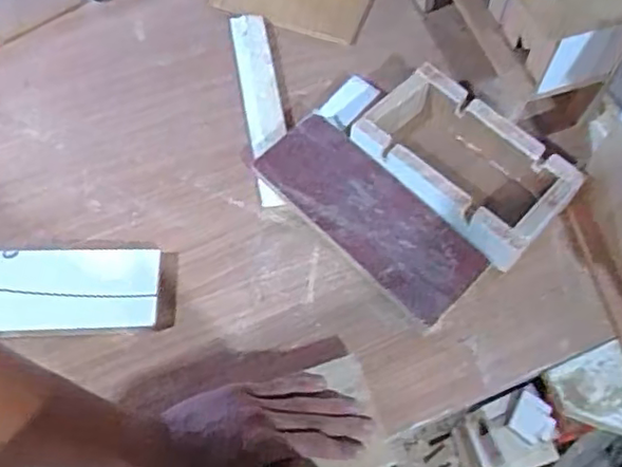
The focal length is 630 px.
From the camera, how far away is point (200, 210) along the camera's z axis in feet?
2.154

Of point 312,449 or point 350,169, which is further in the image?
point 350,169

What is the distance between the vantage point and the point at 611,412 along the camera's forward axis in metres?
0.551

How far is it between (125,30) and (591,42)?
20.30 inches

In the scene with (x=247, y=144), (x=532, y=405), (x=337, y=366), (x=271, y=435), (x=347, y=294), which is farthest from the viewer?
(x=532, y=405)

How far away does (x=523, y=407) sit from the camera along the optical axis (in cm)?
110.3

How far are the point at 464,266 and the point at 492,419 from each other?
2.059 ft

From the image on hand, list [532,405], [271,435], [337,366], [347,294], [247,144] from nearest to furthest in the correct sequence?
[271,435] < [337,366] < [347,294] < [247,144] < [532,405]

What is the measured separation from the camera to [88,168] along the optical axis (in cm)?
67.7

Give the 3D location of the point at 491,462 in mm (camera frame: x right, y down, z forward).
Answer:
(329, 417, 1128)

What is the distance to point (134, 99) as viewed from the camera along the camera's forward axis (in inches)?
28.43

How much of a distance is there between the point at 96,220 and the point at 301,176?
210 mm

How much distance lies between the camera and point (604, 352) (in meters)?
0.575

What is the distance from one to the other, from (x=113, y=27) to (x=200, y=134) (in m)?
0.187

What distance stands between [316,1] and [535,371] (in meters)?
0.522

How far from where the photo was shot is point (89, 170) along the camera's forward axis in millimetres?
676

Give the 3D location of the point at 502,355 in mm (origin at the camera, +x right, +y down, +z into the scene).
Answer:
(178, 114, 580)

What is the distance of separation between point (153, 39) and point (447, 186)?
1.308ft

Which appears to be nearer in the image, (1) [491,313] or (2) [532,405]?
(1) [491,313]

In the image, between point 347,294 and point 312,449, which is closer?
point 312,449

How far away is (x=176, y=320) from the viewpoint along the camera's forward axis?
23.47 inches

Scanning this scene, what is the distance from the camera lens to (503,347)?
0.582 metres

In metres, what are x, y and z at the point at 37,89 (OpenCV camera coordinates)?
(-0.300, -0.158, 0.721)
